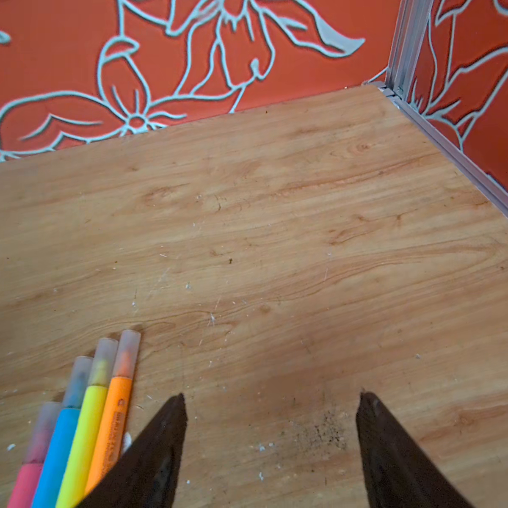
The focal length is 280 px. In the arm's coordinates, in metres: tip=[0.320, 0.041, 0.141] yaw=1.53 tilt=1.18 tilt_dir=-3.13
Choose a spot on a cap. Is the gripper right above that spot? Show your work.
Cap: pixel (130, 337)
Going straight down, the gripper lands at: (293, 457)
Gap right in the picture ≈ -0.129 m
Gap up in the picture ≈ 0.078 m
Picture right, in the arm's axes = (cos(yaw), sin(yaw)) = (cos(1.53), sin(1.53)) = (0.041, 0.999)
Picture up, in the arm's axes = (-sin(yaw), cos(yaw)) = (-0.999, 0.041)
Move = gap right × picture right + gap up × picture up = -0.129 × (0.041, 0.999) + 0.078 × (-0.999, 0.041) = (-0.083, -0.126) m
Goal = tip + move = (0.320, 0.041) + (-0.083, -0.126) = (0.237, -0.085) m
Length of the move = √((-0.083)² + (-0.126)²) = 0.151 m
Lined up (within 0.02 m)? 0.151 ≥ 0.02, so no
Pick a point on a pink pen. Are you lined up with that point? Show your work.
Pink pen: pixel (28, 475)
Going straight down, the gripper lands at: (293, 457)
Gap right in the picture ≈ -0.171 m
Gap up in the picture ≈ -0.007 m
Picture right, in the arm's axes = (cos(yaw), sin(yaw)) = (cos(1.53), sin(1.53)) = (0.041, 0.999)
Picture up, in the arm's axes = (-sin(yaw), cos(yaw)) = (-0.999, 0.041)
Move = gap right × picture right + gap up × picture up = -0.171 × (0.041, 0.999) + (-0.007) × (-0.999, 0.041) = (0.000, -0.171) m
Goal = tip + move = (0.320, 0.041) + (0.000, -0.171) = (0.320, -0.130) m
Length of the move = √(0.000² + (-0.171)²) = 0.171 m
Lined up (within 0.02 m)? 0.171 ≥ 0.02, so no
